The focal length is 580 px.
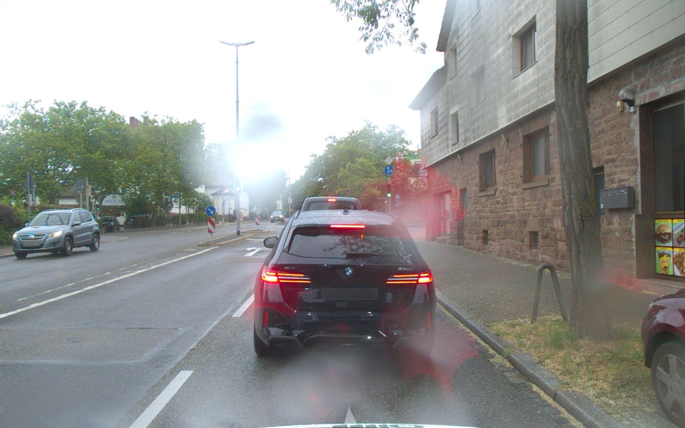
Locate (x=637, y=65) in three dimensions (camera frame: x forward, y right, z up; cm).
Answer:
(993, 500, 239)

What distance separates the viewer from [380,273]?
526cm

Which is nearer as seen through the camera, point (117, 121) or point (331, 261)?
point (331, 261)

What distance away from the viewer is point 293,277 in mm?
5313

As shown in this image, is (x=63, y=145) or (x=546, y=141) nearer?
(x=546, y=141)

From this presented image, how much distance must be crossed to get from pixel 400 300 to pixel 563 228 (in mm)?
8534

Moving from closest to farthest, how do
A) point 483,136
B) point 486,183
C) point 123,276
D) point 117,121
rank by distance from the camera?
point 123,276 < point 483,136 < point 486,183 < point 117,121

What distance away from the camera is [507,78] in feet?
51.4

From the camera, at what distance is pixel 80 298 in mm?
9953

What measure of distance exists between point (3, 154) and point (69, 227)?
37.8 metres

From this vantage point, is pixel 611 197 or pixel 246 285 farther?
pixel 611 197

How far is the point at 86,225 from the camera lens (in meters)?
22.1

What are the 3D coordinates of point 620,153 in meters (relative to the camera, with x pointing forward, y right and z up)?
(10.56, 4.99, 0.99)

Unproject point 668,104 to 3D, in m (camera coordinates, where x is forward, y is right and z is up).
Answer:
(9.44, 5.24, 1.66)

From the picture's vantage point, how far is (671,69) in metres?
9.05

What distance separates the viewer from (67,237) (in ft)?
68.1

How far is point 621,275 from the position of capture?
10.3 meters

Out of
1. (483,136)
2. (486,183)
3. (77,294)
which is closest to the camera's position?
(77,294)

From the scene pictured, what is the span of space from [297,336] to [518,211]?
38.2ft

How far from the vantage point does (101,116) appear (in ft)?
190

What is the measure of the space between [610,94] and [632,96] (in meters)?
0.85

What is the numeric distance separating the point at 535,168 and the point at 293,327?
11476 mm

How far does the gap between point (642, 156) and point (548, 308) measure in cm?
353
